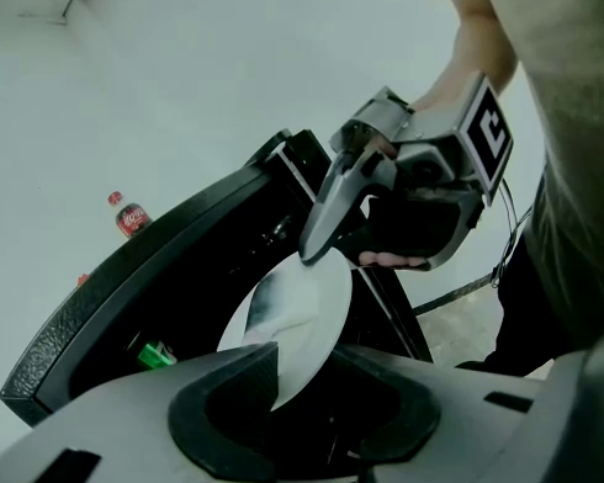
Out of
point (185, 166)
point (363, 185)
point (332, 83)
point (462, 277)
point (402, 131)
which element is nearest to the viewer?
point (402, 131)

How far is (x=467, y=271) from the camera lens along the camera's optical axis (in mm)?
733

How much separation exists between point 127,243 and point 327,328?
0.143 m

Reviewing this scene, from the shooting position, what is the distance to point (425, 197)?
0.418 ft

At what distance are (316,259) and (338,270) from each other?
3.3 cm

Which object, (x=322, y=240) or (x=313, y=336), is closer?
(x=313, y=336)

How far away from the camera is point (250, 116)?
54.2cm

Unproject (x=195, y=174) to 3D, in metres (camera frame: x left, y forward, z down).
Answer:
(0.401, 0.633, -0.260)

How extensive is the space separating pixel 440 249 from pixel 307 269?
0.098 meters

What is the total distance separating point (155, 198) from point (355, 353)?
886 millimetres

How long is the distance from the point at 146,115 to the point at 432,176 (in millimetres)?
926

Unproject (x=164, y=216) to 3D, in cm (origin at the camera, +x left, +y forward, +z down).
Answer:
(10.7, 12.6, -2.1)

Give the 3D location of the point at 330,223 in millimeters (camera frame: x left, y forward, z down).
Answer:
(-22, 143, -14)

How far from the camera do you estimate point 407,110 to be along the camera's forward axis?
11.2 centimetres

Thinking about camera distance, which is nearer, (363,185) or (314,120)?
(363,185)

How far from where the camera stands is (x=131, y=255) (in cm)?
10.0

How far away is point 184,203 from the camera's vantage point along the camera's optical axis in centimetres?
14.2

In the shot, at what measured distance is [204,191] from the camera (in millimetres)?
161

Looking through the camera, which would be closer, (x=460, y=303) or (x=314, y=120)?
(x=314, y=120)

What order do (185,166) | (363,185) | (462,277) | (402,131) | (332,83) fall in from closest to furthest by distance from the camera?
(402,131), (363,185), (332,83), (185,166), (462,277)

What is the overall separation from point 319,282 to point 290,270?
3.2cm

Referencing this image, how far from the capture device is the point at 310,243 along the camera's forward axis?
148 millimetres

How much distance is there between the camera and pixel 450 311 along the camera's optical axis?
0.785 meters
